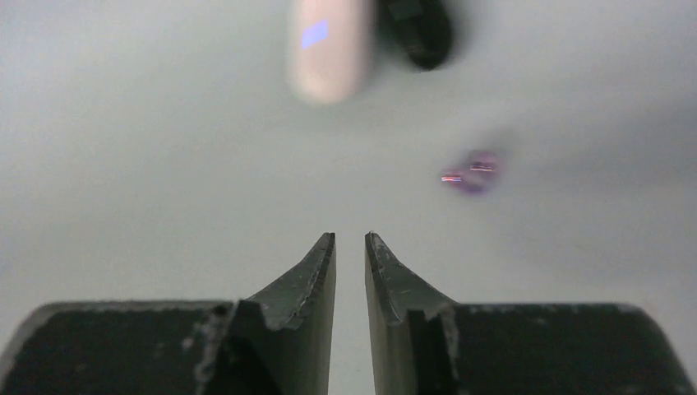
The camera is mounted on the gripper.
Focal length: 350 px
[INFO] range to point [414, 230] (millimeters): 216
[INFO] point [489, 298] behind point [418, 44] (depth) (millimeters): 33
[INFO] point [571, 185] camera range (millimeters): 208
